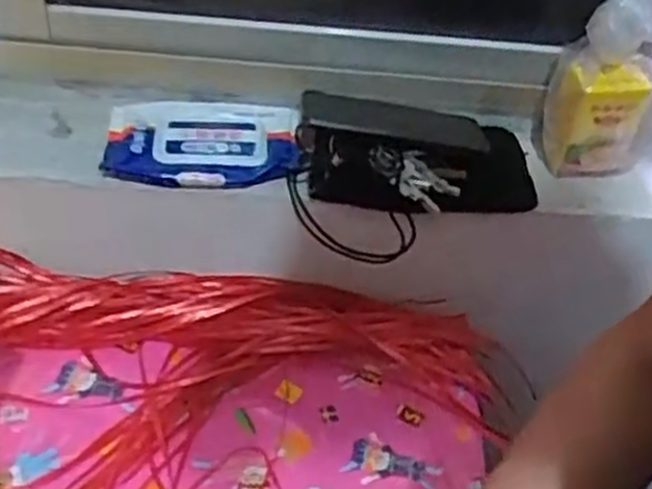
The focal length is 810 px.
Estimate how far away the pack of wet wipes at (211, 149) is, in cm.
72.3
